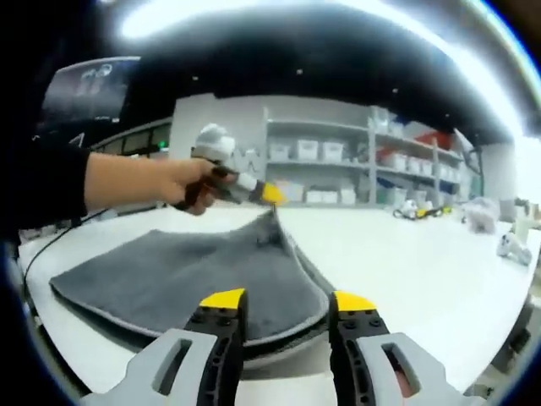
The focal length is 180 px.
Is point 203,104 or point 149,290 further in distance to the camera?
point 203,104

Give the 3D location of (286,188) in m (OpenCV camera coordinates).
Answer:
(0.077, -0.314, 2.501)

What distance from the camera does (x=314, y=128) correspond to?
2.34m

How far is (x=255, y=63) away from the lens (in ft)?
6.62

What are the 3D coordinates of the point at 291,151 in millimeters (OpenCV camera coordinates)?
(125, -759, 2228)

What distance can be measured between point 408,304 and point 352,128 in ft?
8.51

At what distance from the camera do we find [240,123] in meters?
2.66

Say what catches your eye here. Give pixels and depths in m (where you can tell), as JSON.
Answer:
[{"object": "white table", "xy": [423, 279], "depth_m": 0.177}, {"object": "dark grey folded towel", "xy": [194, 275], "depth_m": 0.187}, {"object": "black cable", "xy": [45, 248]}]

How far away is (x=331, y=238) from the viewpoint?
42.0 centimetres

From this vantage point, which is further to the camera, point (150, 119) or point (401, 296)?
point (150, 119)

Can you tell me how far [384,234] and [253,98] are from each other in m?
3.06

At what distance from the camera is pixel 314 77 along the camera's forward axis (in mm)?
2393

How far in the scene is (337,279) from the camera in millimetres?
215

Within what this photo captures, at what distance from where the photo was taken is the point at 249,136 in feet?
8.89

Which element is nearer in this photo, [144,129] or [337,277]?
[337,277]

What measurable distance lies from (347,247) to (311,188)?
2.56 metres

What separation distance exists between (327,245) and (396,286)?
0.19 meters

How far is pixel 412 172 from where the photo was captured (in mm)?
2541
